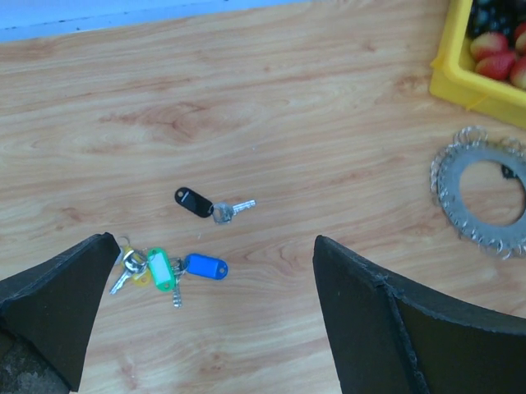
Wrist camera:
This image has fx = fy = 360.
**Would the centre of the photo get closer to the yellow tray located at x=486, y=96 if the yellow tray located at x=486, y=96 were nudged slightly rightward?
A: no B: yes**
A

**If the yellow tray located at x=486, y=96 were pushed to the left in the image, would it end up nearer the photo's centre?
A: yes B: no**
A

